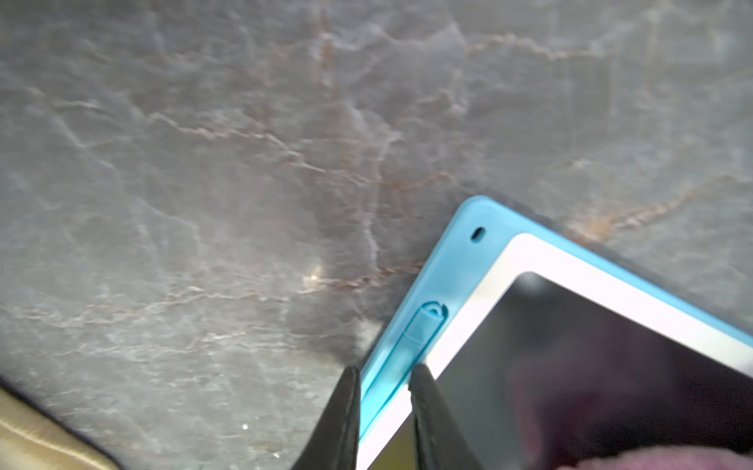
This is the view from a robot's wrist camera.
Should you shift left or right to be lined up with the blue-framed tablet @ (495,247)? Format: JSON

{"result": "right"}

Depth to the blue-framed tablet @ (495,247), please. I need it in mm. Format: JSON

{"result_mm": 76}

Up-down offset from the TCP line to the blue-framed tablet @ (495,247), per the wrist camera? I need it in mm. Format: JSON Count up as positive.

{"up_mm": 50}

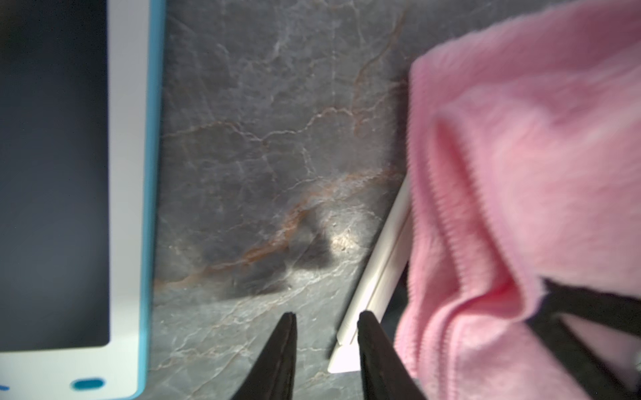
Should you shift left or right to be lined up with the blue-edged tablet @ (81,50)? Format: JSON

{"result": "left"}

Depth to the blue-edged tablet @ (81,50), please. I need it in mm. Format: JSON

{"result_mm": 61}

Up-down offset from the TCP line to the blue-edged tablet @ (81,50), per the wrist camera? I need it in mm. Format: JSON Count up as positive.

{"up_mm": 94}

